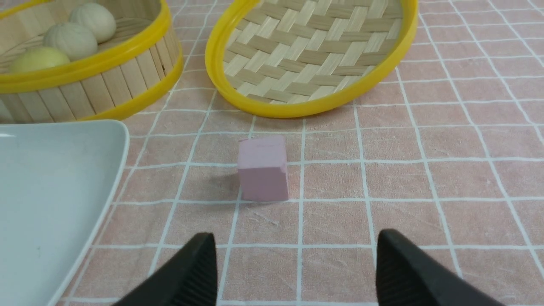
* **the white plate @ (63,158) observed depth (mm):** 339
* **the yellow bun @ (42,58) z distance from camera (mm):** 363
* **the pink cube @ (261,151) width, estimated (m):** 0.034
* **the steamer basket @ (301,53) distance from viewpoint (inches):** 16.3
